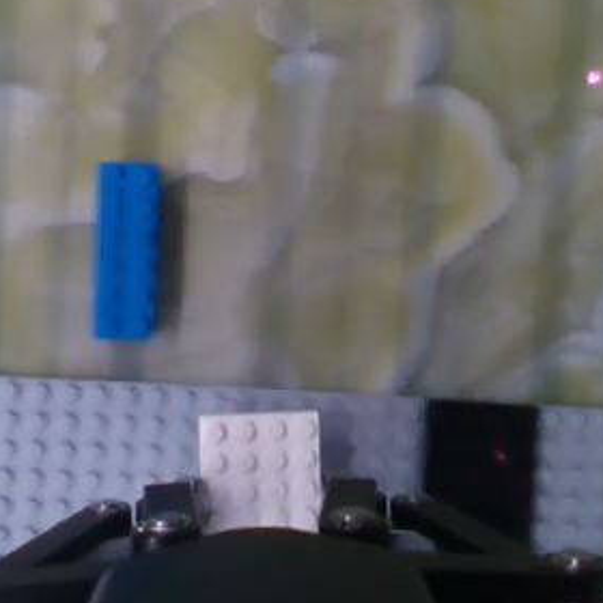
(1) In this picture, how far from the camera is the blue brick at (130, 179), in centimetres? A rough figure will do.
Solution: It's roughly 26 cm from the lens.
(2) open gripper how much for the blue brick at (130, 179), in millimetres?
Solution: I'd estimate 16 mm.
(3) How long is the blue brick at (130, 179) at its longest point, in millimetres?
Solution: It's about 46 mm long.
